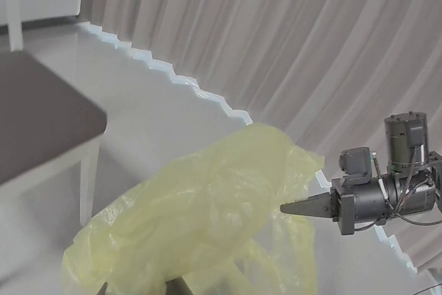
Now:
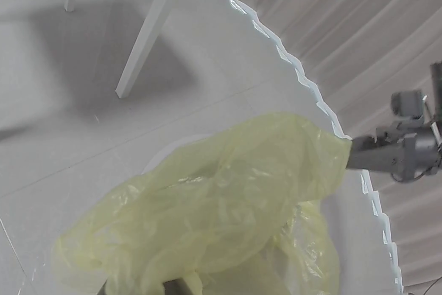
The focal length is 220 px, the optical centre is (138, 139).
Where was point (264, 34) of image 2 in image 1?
[207, 99]
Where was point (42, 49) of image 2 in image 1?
[15, 198]
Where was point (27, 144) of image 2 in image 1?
[24, 284]
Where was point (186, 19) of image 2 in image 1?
[130, 120]
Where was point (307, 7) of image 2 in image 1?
[238, 62]
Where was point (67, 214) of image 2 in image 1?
out of view
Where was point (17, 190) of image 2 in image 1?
out of view
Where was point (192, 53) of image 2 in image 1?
[139, 157]
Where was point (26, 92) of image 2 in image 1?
[13, 241]
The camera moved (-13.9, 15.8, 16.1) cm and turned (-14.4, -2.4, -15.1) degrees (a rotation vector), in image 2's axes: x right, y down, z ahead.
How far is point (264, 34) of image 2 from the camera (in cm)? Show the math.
Same point in image 1: (207, 99)
Lens distortion: too large to triangulate
Depth by eye: about 114.1 cm
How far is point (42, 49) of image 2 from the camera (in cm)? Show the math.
Same point in image 1: (15, 198)
Lens distortion: too large to triangulate
Depth by eye: about 53.2 cm
